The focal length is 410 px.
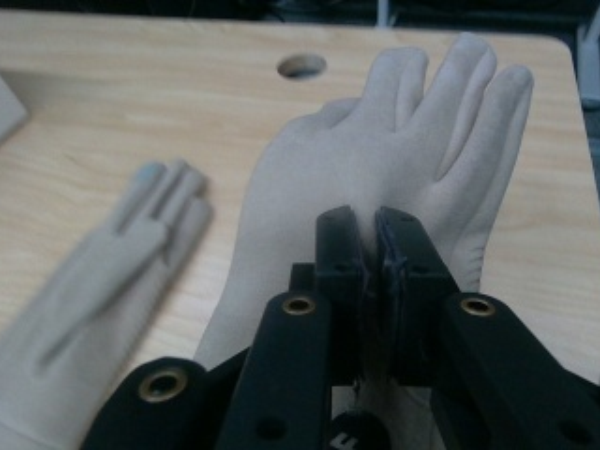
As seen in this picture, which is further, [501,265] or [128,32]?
[128,32]

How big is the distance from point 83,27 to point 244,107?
29.9 cm

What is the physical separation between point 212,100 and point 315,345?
1.197ft

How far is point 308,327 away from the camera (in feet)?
0.21

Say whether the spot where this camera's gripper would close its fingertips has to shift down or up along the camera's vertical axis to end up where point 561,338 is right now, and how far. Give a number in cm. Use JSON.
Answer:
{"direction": "down", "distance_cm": 5.4}

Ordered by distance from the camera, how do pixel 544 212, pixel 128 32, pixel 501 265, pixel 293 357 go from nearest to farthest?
pixel 293 357 < pixel 501 265 < pixel 544 212 < pixel 128 32

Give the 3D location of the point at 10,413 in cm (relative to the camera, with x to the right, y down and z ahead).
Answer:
(-15.3, 10.0, 22.4)

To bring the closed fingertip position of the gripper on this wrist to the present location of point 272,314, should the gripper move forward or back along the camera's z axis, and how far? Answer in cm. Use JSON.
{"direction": "back", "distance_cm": 4.2}

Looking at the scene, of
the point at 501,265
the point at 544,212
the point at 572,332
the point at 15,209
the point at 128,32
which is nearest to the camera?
the point at 572,332

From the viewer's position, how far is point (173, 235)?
269 mm

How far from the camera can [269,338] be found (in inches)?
2.49

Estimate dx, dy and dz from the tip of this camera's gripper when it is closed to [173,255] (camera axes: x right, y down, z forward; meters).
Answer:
(-0.094, 0.013, 0.149)

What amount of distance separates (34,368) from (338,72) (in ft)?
1.10

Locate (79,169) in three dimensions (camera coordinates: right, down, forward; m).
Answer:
(-0.181, -0.046, 0.346)

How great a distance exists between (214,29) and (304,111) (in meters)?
0.21

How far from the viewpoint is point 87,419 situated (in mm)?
216

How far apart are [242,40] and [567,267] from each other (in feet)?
1.28

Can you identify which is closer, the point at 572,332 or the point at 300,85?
the point at 572,332

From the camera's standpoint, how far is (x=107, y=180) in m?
0.33

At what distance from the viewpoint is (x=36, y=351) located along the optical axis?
245mm

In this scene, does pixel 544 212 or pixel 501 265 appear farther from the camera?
pixel 544 212

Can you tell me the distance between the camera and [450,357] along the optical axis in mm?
67

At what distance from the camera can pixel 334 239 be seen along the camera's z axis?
88 mm

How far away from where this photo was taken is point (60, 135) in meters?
0.38

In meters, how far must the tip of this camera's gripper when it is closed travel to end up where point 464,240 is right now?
0.05

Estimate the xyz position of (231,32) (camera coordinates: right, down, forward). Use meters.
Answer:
(-0.078, -0.221, 0.471)

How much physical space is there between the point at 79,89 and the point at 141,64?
6.7cm
